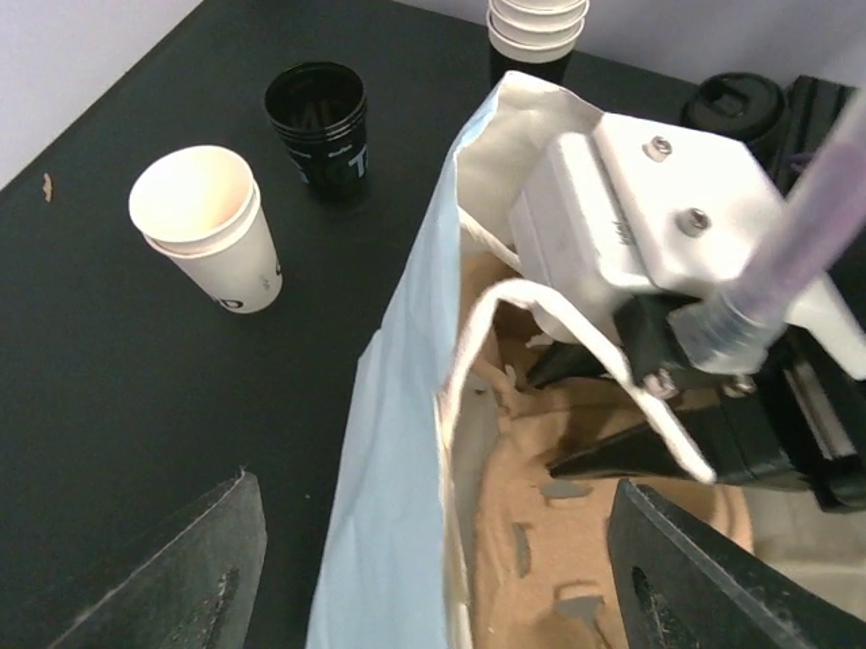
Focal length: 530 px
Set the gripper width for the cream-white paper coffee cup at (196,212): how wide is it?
0.078m
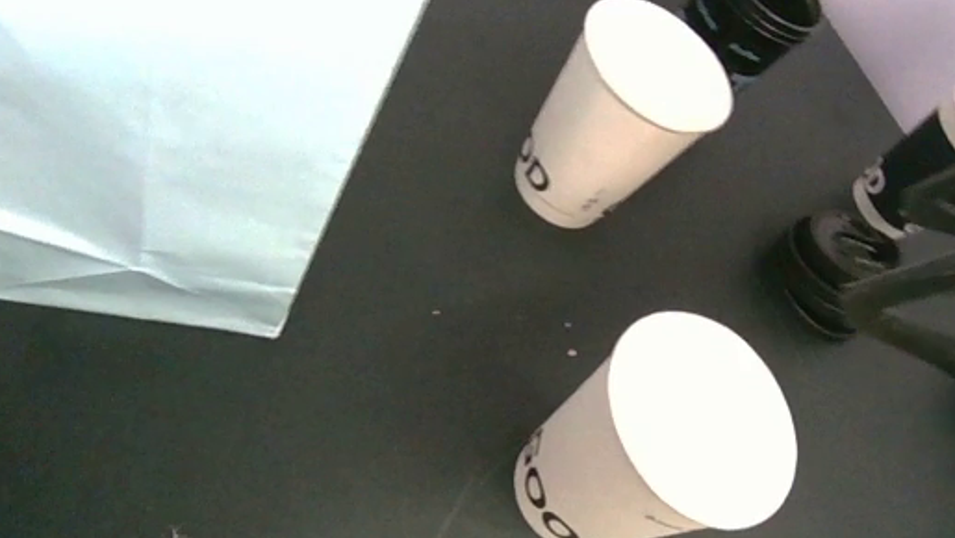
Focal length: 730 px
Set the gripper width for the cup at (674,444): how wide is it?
0.081m
